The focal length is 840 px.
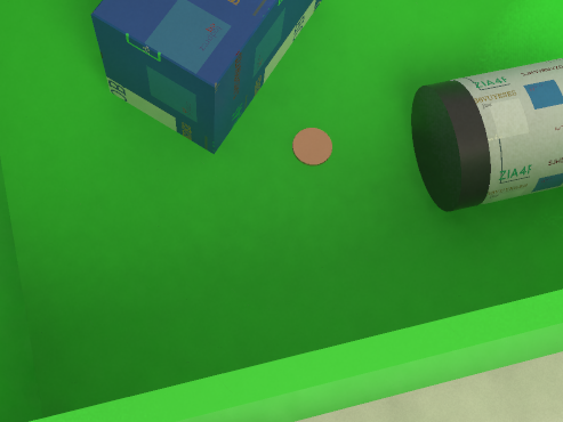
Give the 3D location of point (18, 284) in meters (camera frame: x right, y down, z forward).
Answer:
(-0.128, 0.036, 0.414)

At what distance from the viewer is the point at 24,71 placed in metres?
0.457

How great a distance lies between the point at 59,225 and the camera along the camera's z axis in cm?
43.2

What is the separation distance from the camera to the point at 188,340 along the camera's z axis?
419 millimetres

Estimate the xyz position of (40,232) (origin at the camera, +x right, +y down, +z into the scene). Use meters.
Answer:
(-0.122, 0.011, 0.430)

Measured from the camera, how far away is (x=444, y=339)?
0.258 m

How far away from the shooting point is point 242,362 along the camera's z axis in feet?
1.369

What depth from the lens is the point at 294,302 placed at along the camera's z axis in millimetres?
429

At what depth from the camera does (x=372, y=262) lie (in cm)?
43.9

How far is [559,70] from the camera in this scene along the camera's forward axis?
415mm

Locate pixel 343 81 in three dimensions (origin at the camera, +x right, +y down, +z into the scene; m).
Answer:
(0.035, -0.073, 0.470)

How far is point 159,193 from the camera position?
0.441m
